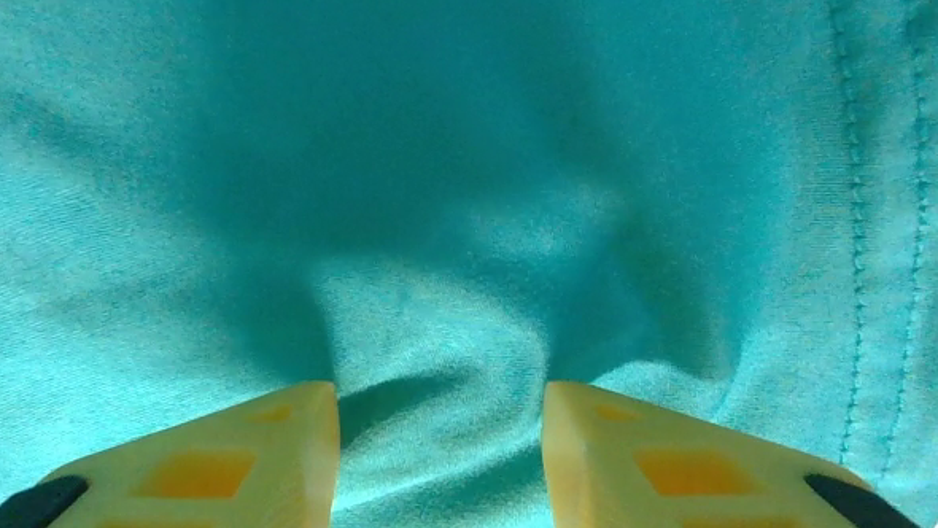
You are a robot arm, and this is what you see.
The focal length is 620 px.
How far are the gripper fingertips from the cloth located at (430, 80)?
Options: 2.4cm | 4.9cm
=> 4.9cm
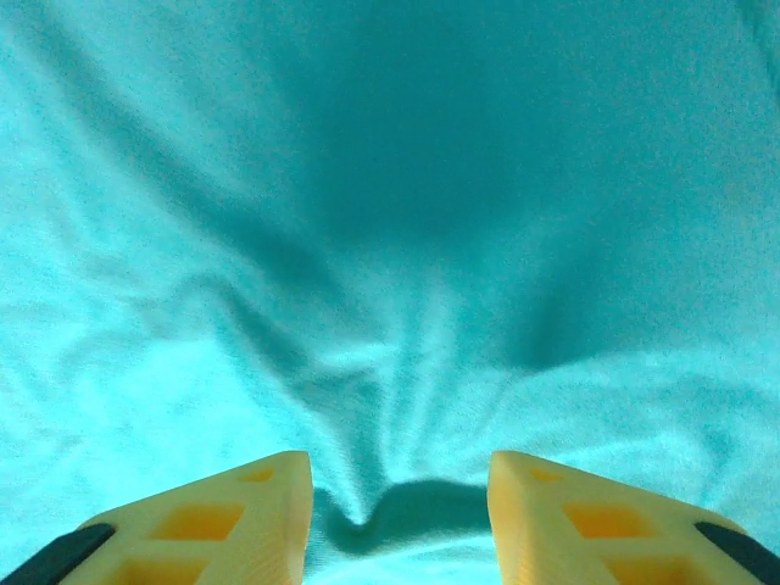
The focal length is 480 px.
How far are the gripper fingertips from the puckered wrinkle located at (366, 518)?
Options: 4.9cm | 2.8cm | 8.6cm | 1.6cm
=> 4.9cm
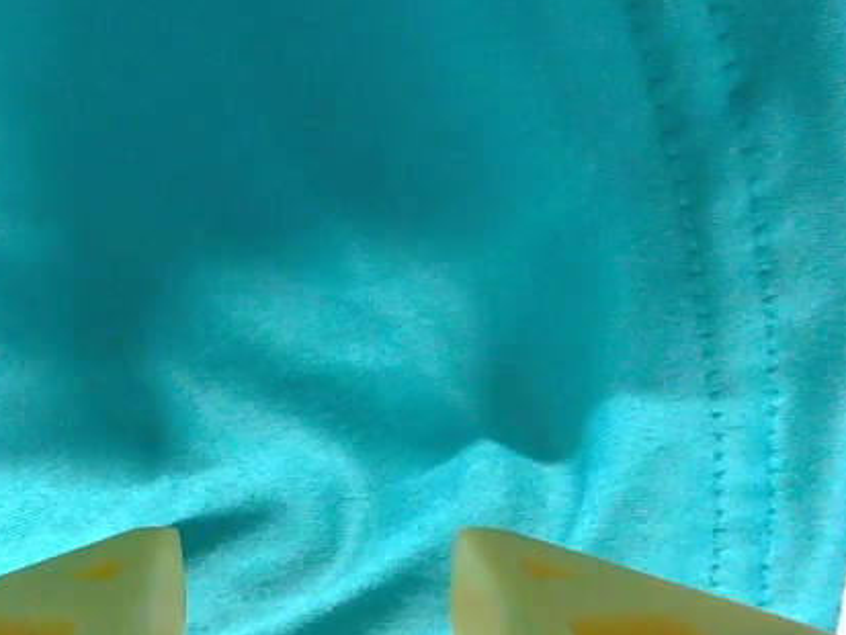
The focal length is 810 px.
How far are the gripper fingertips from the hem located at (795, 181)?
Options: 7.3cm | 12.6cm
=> 7.3cm
